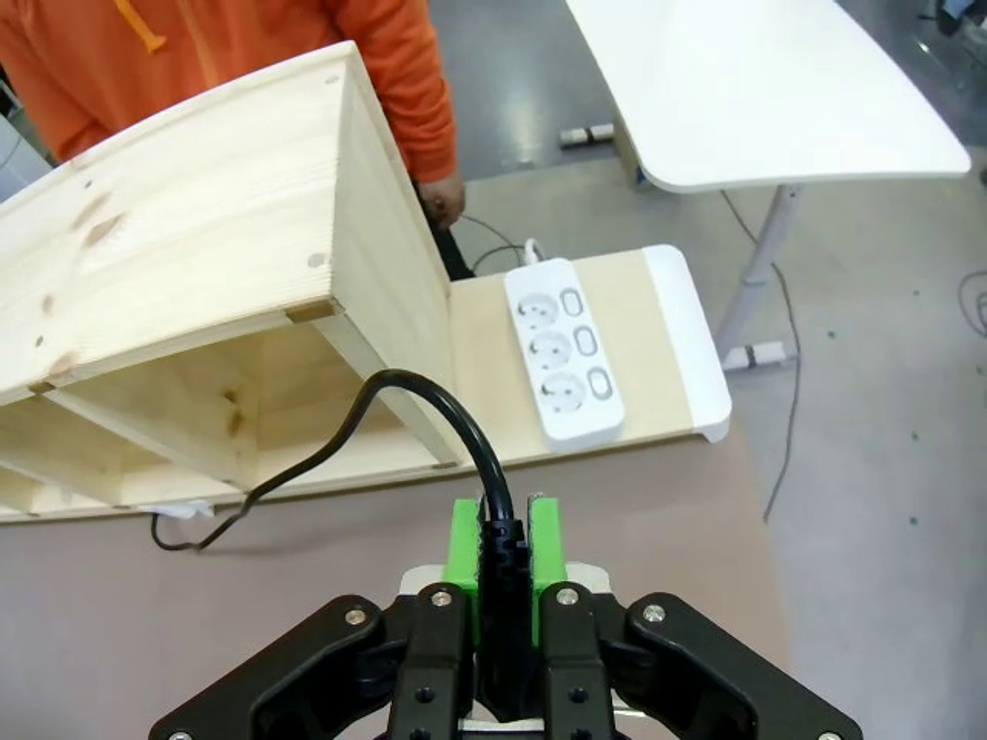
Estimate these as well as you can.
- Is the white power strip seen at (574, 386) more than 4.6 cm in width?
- Yes
